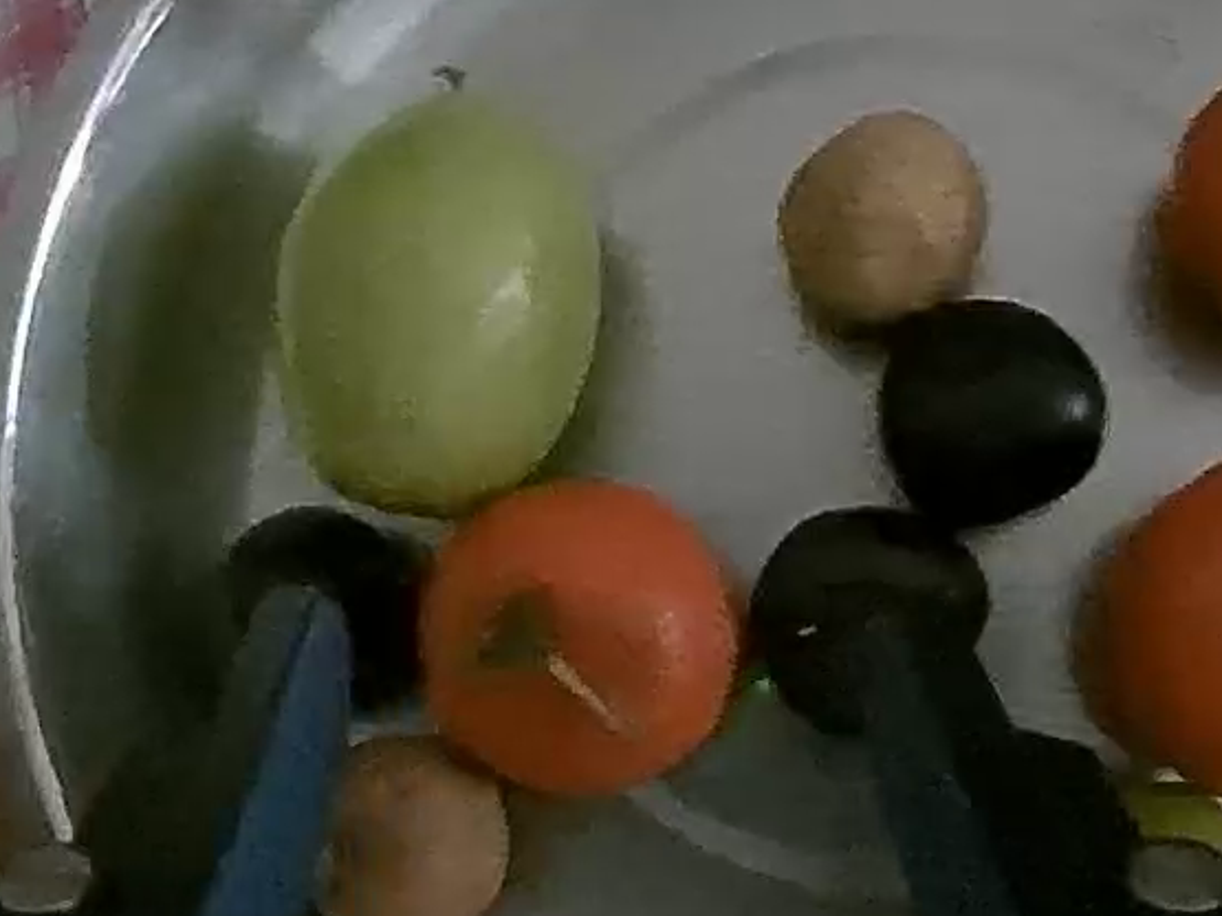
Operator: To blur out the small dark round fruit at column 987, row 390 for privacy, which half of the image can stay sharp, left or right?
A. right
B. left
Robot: B. left
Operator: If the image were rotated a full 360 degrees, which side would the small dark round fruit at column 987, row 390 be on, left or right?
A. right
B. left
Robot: A. right
